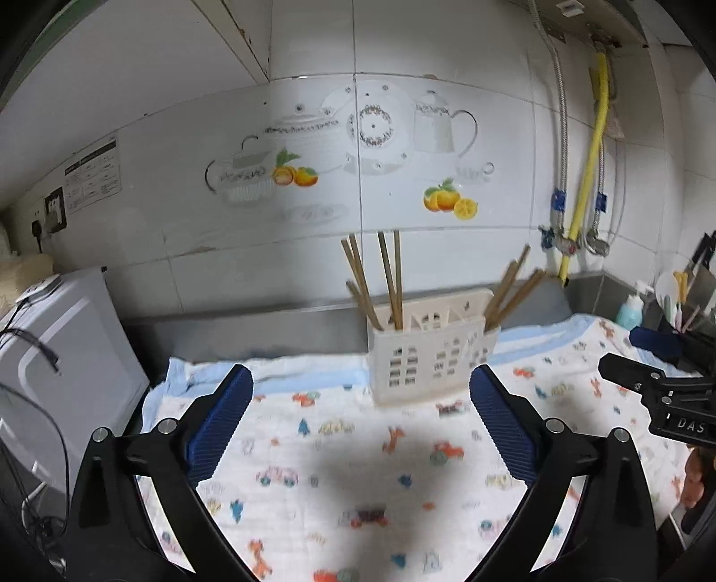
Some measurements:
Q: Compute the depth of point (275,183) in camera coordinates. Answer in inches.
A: 14.4
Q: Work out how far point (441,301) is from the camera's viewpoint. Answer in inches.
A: 15.3
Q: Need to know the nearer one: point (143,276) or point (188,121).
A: point (188,121)
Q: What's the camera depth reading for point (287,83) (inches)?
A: 11.9
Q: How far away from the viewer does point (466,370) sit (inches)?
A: 14.9
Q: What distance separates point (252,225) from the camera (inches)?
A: 15.2
